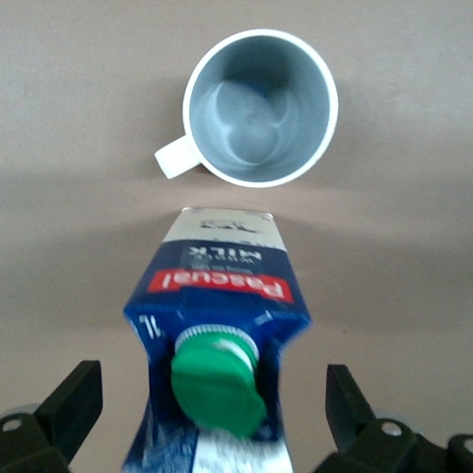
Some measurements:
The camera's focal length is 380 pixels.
Point to the cup. Answer in JSON.
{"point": [260, 107]}
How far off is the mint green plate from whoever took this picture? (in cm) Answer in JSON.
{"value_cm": null}
Find a green cap and give the pixel. Answer in JSON.
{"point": [217, 382]}
